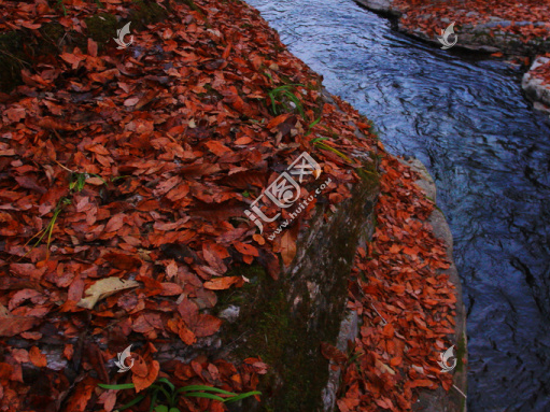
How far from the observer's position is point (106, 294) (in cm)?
230

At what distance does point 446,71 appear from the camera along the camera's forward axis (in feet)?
32.2

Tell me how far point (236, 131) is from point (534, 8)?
36.2 ft

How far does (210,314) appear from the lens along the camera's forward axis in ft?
8.03

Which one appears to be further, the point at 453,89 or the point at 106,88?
the point at 453,89

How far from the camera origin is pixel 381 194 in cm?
525

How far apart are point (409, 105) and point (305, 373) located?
6.83 metres

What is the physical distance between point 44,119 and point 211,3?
347 cm

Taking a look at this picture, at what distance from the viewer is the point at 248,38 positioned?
5.08m

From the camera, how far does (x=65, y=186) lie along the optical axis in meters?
2.78

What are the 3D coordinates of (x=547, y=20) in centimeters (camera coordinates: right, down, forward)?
(624, -424, 1058)

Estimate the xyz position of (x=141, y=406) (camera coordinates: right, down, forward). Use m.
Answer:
(-0.61, 0.92, 2.21)

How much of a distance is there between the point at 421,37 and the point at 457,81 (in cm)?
216

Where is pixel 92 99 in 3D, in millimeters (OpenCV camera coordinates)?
(-1306, -766, 3409)

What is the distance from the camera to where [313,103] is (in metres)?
4.54

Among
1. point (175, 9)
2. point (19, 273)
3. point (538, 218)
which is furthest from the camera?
point (538, 218)

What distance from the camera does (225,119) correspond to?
11.1ft

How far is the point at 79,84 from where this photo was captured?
11.4ft

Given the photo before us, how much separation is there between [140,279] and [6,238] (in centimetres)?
75

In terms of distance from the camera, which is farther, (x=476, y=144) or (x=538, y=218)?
(x=476, y=144)

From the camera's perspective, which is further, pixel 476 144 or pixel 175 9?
pixel 476 144

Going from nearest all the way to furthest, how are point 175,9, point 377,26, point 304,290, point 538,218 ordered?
1. point 304,290
2. point 175,9
3. point 538,218
4. point 377,26

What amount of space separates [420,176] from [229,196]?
461 centimetres
